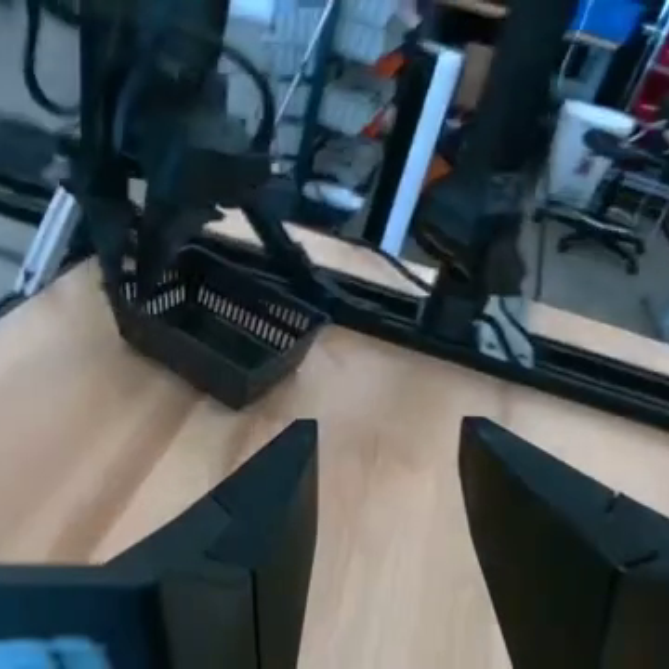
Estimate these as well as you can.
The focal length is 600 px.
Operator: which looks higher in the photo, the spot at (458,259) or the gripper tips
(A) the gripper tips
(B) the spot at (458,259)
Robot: (B) the spot at (458,259)
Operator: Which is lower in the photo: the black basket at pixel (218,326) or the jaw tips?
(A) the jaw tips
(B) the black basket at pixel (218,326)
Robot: (A) the jaw tips
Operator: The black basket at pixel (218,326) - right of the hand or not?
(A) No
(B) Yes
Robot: (A) No
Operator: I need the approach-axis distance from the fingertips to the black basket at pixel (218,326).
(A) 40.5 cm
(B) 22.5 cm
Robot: (A) 40.5 cm
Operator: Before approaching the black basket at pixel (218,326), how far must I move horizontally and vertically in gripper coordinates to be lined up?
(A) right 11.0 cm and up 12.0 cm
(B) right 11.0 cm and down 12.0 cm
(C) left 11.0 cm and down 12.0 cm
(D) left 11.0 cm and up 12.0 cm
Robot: (C) left 11.0 cm and down 12.0 cm
